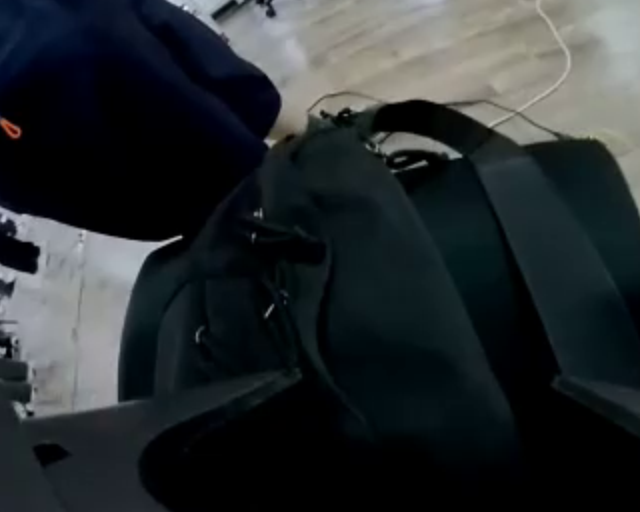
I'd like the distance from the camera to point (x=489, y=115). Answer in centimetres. Approximately 63 cm
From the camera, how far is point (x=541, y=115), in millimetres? Approximately 554 mm
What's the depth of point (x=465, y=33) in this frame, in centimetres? Approximately 74 cm
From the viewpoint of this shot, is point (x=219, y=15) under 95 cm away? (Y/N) N
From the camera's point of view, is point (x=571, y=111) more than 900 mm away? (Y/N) N
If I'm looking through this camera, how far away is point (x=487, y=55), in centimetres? Approximately 68 cm
